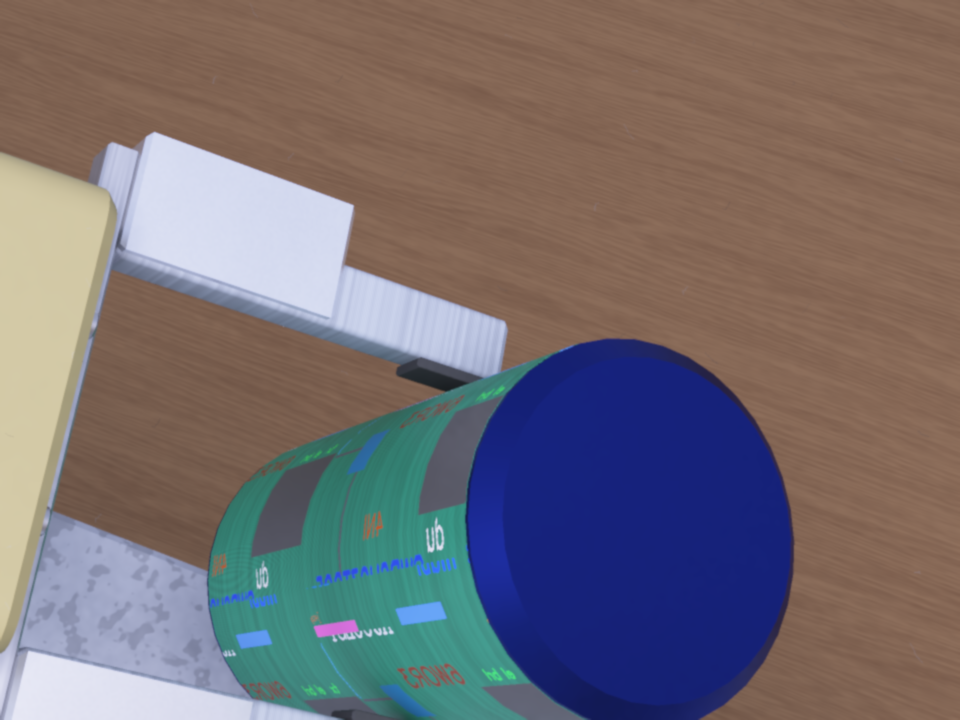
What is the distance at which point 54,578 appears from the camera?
0.451 meters

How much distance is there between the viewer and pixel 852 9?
1493 millimetres

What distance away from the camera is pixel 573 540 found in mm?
293

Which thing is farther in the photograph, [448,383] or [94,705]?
[448,383]

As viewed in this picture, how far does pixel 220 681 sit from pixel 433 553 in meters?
0.158

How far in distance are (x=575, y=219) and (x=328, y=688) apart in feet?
3.531

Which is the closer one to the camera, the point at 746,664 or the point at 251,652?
the point at 746,664

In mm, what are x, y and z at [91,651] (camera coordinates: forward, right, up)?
(443, -95, -71)

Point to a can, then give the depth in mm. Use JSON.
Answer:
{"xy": [515, 550], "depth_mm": 287}

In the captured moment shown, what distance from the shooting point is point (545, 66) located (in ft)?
4.836

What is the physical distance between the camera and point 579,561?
11.53 inches

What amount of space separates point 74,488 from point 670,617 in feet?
3.505

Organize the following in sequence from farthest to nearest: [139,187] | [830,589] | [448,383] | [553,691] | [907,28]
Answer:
[907,28] → [830,589] → [448,383] → [139,187] → [553,691]

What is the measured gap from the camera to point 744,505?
0.312 meters

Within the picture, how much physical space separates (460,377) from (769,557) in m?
0.074

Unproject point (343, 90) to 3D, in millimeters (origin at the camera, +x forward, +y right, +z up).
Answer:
(1468, -110, 218)

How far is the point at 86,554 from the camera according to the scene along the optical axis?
454mm

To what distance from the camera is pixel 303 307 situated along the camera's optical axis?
338mm
